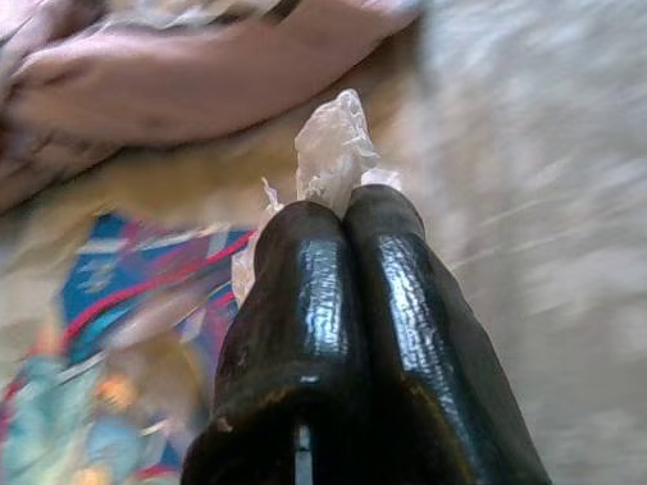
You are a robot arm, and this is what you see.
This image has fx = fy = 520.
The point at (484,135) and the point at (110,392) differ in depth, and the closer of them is the point at (110,392).
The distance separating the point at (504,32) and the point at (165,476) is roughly 36.8 cm.
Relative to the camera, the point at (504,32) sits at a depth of 38.6 cm.
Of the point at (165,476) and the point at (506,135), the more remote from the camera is the point at (506,135).
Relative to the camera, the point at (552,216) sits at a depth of 27.7 cm.
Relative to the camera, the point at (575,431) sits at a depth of 21.2 cm.
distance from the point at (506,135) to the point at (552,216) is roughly 6.8 cm
